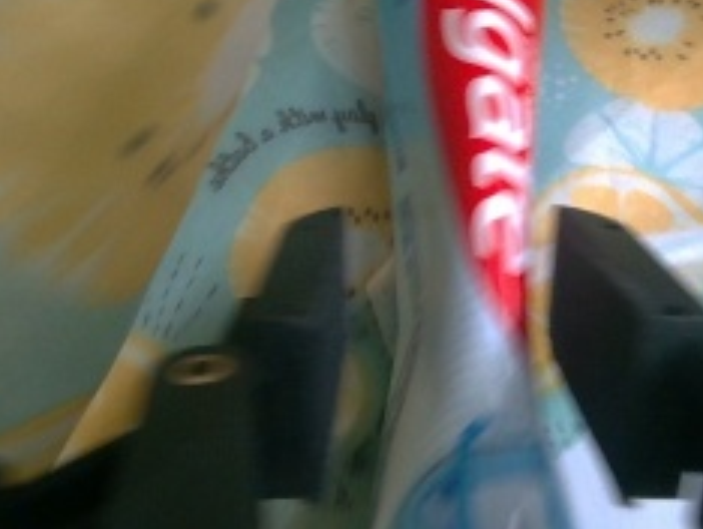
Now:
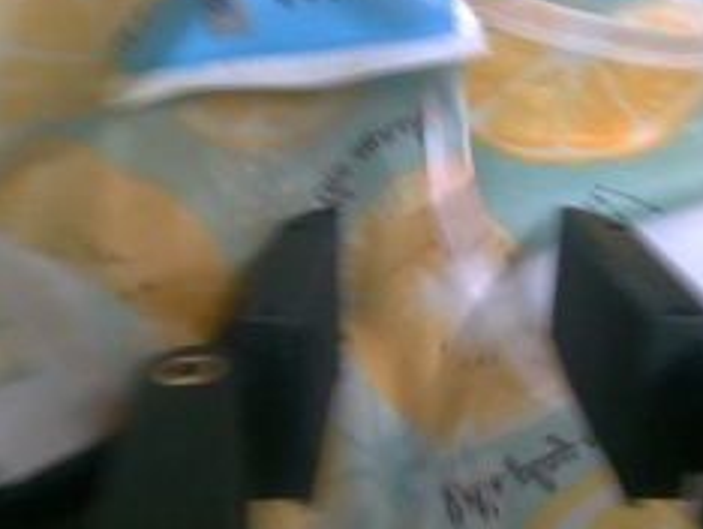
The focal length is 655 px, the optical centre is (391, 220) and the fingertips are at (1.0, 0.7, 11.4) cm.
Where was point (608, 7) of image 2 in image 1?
[541, 181]
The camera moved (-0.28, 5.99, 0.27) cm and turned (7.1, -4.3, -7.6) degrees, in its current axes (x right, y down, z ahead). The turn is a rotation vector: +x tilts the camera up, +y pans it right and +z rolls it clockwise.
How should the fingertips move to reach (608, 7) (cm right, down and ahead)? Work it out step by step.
Same point in image 1: (541, 181)
Lens distortion: small
Without the rotation = (541, 181) rotated by (-7.1, 4.3, 7.6) degrees = (593, 286)
Disparity in y = 286 - 7 = 279 px
Pixels from centre = 286 - 220 = 66 px
Depth = (focal length * move down - pixels from centre * move ahead) / disparity = (655 * 5.99 - 66 * 0.27) / 279 = (3923.45 - 17.82) / 279 = 3905.63 / 279 = 14.0 cm
Right of the camera = (x - centre x) * depth / focal length = (608 - 391) * 14.0 / 655 = 4.6 cm
Down from the camera = (y - centre y) * depth / focal length = (7 - 220) * 14.0 / 655 = -4.6 cm
From the fingertips = (right, down, depth) - fingertips = (4.6, -4.6, 14.0) - (1.0, 0.7, 11.4) = (3.6, -5.3, 2.6) cm
Between the fingers? no
